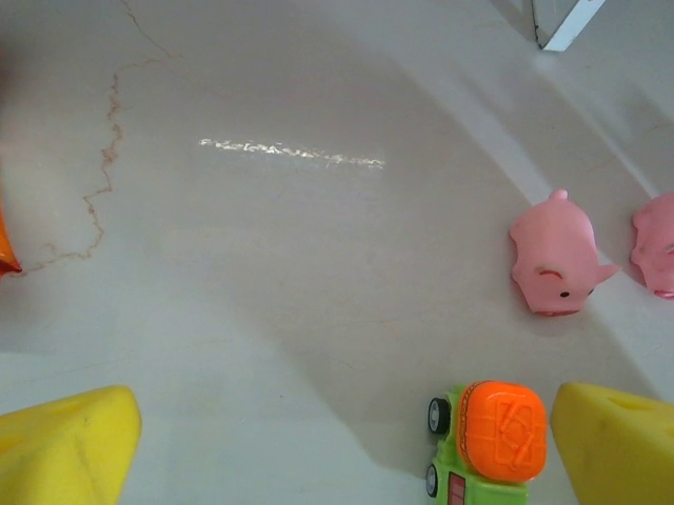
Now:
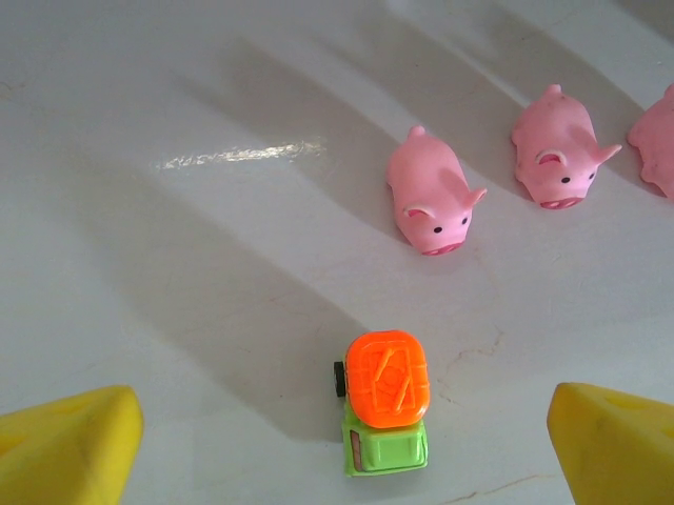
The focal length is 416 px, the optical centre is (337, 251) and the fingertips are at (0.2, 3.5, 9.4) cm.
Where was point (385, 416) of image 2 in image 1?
[503, 469]
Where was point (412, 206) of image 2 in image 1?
[547, 266]
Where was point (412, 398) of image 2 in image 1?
[531, 456]
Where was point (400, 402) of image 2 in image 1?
[520, 458]
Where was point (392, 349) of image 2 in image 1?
[519, 404]
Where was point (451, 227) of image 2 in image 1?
[577, 295]
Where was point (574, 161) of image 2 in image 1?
out of view
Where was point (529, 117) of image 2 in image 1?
[662, 206]
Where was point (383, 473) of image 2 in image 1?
out of view
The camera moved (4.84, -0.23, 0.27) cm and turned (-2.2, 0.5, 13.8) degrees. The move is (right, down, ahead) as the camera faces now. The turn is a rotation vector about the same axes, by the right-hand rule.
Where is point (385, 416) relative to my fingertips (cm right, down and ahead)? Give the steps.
Match in image 1: (503, 469)
Lens distortion: small
Without the rotation = (503, 469) rotated by (2.2, -0.5, -13.8) degrees = (540, 404)
Parallax in x = 540 - 385 = 155 px
Pixels from centre = 540 - 337 = 203 px
Depth = (focal length * move right - pixels from centre * move ahead) / parallax = (416 * 4.84 - 203 * 0.27) / 155 = (2013.44 - 54.81) / 155 = 1958.63 / 155 = 12.6 cm
Right of the camera = (x - centre x) * depth / focal length = (385 - 337) * 12.6 / 416 = 1.5 cm
Down from the camera = (y - centre y) * depth / focal length = (416 - 251) * 12.6 / 416 = 5.0 cm
Offset = (right, down, depth) - fingertips = (1.5, 5.0, 12.6) - (0.2, 3.5, 9.4) = (1.3, 1.5, 3.2) cm
Between the fingers? no
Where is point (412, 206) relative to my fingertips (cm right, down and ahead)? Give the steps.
Match in image 1: (547, 266)
Lens distortion: small
Without the rotation = (547, 266) rotated by (2.2, -0.5, -13.8) degrees = (538, 200)
Parallax in x = 538 - 412 = 126 px
Pixels from centre = 538 - 337 = 201 px
Depth = (focal length * move right - pixels from centre * move ahead) / parallax = (416 * 4.84 - 201 * 0.27) / 126 = (2013.44 - 54.27) / 126 = 1959.17 / 126 = 15.5 cm
Right of the camera = (x - centre x) * depth / focal length = (412 - 337) * 15.5 / 416 = 2.8 cm
Down from the camera = (y - centre y) * depth / focal length = (206 - 251) * 15.5 / 416 = -1.7 cm
Offset = (right, down, depth) - fingertips = (2.8, -1.7, 15.5) - (0.2, 3.5, 9.4) = (2.6, -5.2, 6.1) cm
Between the fingers? no
